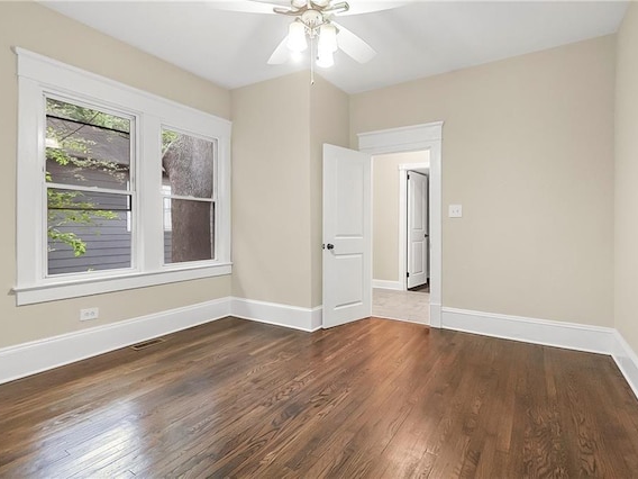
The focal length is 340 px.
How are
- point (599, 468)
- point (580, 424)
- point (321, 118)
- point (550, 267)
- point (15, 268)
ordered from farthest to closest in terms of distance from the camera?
1. point (321, 118)
2. point (550, 267)
3. point (15, 268)
4. point (580, 424)
5. point (599, 468)

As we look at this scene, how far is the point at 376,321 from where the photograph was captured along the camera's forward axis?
411cm

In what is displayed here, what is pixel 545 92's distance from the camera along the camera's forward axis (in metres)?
3.17

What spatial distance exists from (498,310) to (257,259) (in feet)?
8.88

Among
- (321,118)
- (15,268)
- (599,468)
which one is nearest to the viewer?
(599,468)

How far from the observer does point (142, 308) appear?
11.1 feet

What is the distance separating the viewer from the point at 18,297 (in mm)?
2574

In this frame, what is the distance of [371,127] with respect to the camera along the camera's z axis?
4.20 m

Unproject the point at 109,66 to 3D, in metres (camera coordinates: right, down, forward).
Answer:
(-1.88, -1.55, 3.09)

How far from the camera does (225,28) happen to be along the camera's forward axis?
290 cm

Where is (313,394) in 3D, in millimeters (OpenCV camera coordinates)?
(-33, 1045, 2292)

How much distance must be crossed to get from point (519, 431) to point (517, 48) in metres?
3.24

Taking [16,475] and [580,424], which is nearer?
[16,475]

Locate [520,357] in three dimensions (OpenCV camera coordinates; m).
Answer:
(1.76, 1.02, 2.91)

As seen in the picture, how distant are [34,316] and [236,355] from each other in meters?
1.56

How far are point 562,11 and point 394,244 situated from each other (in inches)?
161

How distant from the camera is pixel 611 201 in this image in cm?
291

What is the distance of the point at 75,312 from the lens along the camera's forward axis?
9.50 feet

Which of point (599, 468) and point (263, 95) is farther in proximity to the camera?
point (263, 95)

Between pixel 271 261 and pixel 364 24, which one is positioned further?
pixel 271 261

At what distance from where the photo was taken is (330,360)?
288 cm

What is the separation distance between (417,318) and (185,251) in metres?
2.89

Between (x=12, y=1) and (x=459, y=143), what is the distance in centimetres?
397
